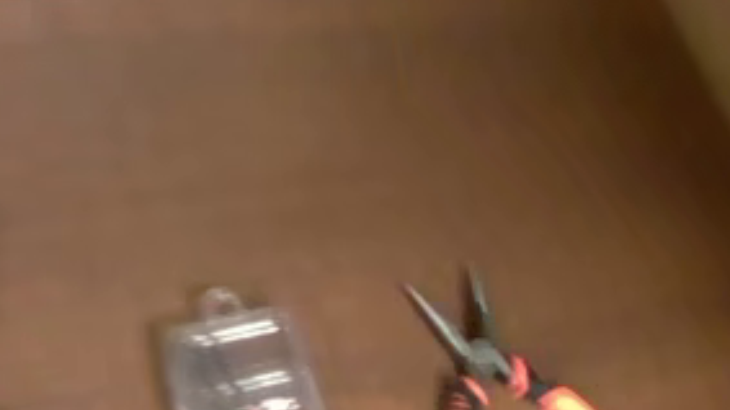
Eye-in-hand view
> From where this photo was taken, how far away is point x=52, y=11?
Approx. 538 mm
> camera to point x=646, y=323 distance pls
Approx. 538 mm
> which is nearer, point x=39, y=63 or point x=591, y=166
Point x=39, y=63
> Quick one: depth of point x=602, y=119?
Approx. 619 mm
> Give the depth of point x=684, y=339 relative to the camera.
Approx. 541 mm
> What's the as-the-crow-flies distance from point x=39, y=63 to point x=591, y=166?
Approx. 373 mm
